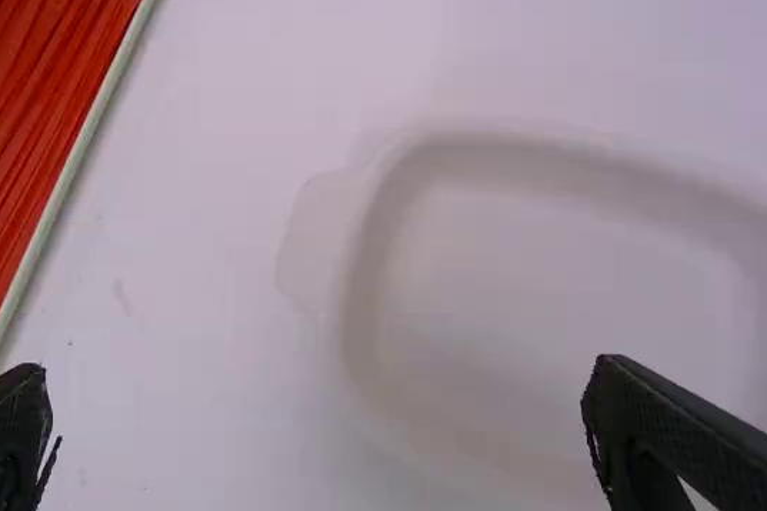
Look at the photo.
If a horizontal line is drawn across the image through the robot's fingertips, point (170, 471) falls below it.
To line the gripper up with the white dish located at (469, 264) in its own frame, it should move 6.9 centimeters to the right and 7.4 centimeters down.
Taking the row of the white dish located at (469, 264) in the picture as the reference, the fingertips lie below it.
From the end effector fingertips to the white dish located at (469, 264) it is 18.1 centimeters.
